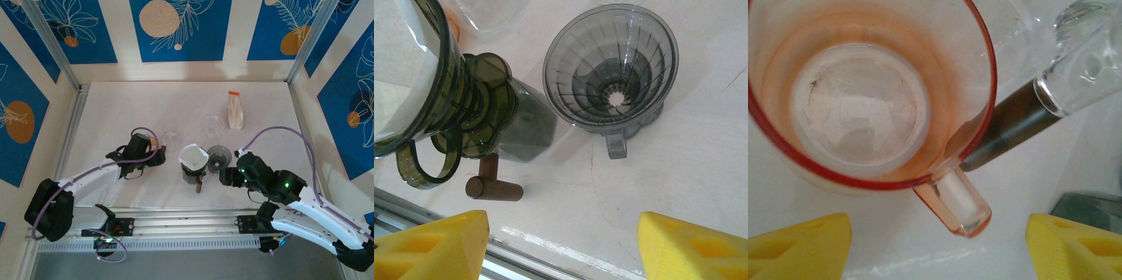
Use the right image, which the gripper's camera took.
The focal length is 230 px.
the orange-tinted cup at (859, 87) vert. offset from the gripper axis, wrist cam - 39 mm up
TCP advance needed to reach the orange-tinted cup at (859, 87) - 75 mm
